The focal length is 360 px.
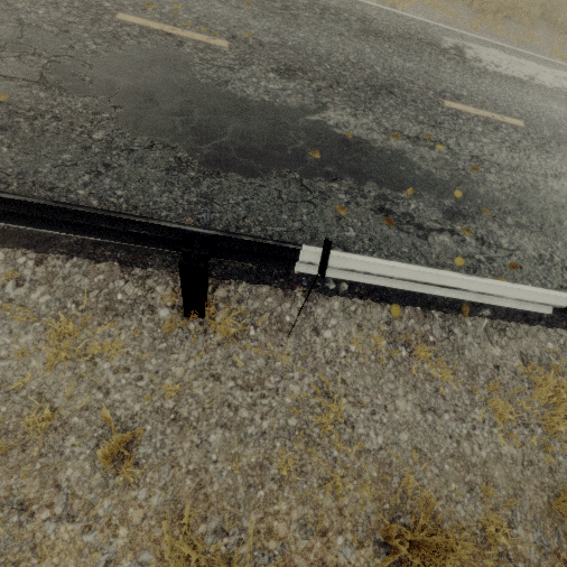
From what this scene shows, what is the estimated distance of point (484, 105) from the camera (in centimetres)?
594

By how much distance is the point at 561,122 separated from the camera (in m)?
6.21

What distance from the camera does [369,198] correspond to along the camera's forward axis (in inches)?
168

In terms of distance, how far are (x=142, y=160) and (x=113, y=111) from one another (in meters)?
0.82

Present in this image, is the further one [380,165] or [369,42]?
[369,42]

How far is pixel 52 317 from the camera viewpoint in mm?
3138

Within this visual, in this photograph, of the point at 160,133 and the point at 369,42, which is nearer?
the point at 160,133

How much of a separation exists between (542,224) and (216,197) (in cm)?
433

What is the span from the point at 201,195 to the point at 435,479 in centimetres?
347

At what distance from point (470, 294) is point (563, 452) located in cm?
178

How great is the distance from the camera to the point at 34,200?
8.47ft

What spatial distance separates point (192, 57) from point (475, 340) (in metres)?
5.13

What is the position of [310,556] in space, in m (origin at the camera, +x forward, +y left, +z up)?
(2.58, -0.20, -1.93)

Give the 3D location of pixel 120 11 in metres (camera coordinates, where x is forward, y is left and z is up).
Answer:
(5.21, 2.30, 3.87)

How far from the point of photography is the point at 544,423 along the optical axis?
3359 mm

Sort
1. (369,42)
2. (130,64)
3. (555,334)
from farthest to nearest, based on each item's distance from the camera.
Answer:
(369,42) → (130,64) → (555,334)

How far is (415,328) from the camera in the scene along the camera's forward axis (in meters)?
3.66

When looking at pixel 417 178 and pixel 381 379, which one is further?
pixel 417 178

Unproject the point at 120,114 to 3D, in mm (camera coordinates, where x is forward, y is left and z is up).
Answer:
(4180, 1831, 1918)

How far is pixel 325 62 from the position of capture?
221 inches

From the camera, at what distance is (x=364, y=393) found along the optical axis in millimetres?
3246

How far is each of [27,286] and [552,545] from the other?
4896mm

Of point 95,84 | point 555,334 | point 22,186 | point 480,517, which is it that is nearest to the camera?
point 480,517
